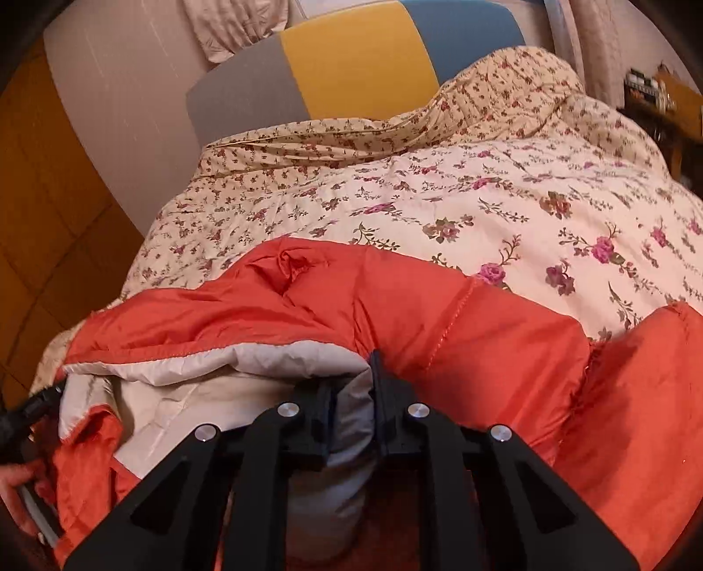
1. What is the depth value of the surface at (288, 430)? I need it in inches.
2.7 in
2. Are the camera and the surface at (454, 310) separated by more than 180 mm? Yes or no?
no
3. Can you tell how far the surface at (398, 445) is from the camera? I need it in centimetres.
6.4 cm
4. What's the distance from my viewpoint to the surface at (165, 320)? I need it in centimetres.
11.1 cm
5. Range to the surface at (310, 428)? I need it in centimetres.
7.1 cm
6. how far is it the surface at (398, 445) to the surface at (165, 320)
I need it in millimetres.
118 mm
